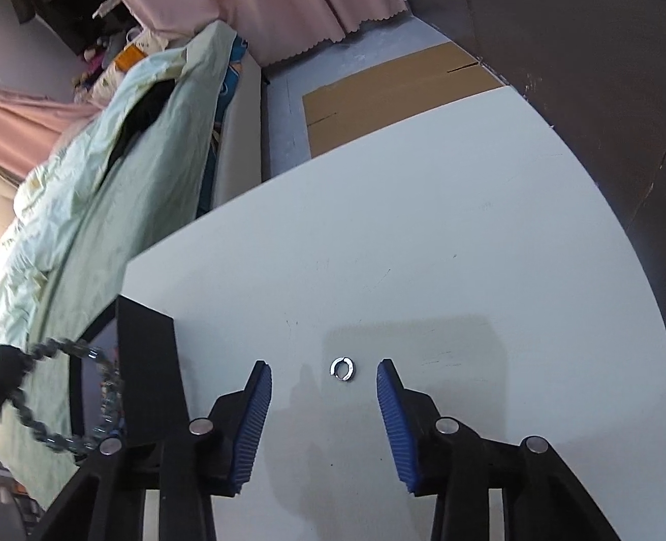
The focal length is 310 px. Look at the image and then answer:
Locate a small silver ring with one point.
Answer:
(343, 368)

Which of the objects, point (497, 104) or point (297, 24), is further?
point (297, 24)

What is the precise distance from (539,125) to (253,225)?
0.235m

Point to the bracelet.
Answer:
[104, 400]

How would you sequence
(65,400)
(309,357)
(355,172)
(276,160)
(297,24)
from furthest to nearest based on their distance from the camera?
(297,24) → (276,160) → (65,400) → (355,172) → (309,357)

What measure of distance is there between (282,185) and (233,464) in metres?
0.225

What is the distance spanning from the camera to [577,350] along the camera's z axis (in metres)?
0.114

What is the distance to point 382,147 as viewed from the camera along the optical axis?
22.2 centimetres

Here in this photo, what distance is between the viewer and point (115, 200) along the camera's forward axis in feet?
1.563

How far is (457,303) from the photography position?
15.4cm

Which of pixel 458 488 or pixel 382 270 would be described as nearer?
pixel 458 488

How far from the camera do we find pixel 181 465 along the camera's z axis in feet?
0.189

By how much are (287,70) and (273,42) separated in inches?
7.70

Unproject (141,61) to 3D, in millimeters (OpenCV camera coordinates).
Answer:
(-494, -566, 571)

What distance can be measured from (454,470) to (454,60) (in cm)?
125.9

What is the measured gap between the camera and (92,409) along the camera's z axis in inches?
7.85

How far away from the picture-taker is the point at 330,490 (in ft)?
0.450

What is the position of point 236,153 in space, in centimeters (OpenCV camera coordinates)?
(-24.9, -30.9, 75.1)

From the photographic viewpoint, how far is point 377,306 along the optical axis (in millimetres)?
173
